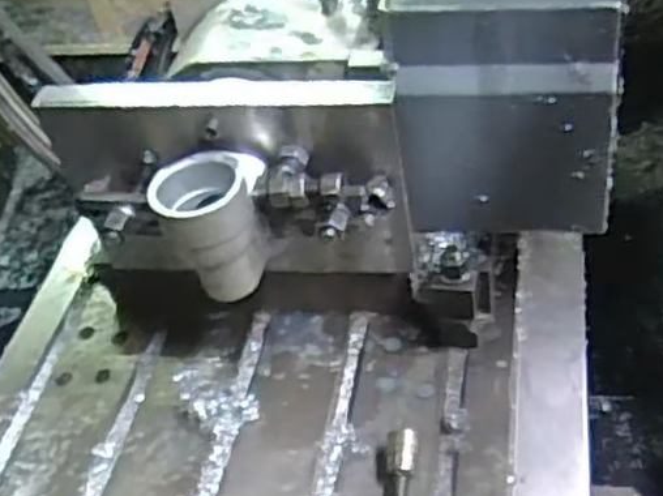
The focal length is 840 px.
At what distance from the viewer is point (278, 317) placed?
0.897m

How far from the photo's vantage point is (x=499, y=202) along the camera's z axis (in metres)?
0.747

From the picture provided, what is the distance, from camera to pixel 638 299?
1273 mm

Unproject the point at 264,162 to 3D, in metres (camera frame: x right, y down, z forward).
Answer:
(-0.052, -0.068, 0.693)

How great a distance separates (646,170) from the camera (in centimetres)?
154.6

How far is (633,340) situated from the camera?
1.251m

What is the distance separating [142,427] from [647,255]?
33.23 inches

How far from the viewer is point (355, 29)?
728 millimetres

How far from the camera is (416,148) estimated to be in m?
0.721

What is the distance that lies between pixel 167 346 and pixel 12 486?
189 mm

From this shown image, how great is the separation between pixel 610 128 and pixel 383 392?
326mm

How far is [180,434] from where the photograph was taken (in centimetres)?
81.6

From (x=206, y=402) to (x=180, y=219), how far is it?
0.810 ft

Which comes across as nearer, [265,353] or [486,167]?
[486,167]

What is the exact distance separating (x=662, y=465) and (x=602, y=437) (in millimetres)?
91

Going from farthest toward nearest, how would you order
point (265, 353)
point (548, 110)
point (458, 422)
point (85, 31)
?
point (85, 31) → point (265, 353) → point (458, 422) → point (548, 110)

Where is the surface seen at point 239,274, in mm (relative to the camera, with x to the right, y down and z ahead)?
(-73, 22, 700)

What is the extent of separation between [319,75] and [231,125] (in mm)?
82

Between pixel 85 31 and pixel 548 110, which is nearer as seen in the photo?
pixel 548 110

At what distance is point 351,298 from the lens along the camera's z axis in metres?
0.882

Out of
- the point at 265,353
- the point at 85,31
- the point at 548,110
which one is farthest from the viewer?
the point at 85,31

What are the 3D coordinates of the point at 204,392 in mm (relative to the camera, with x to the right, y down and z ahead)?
(-121, 141, 835)

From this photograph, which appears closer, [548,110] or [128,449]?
[548,110]
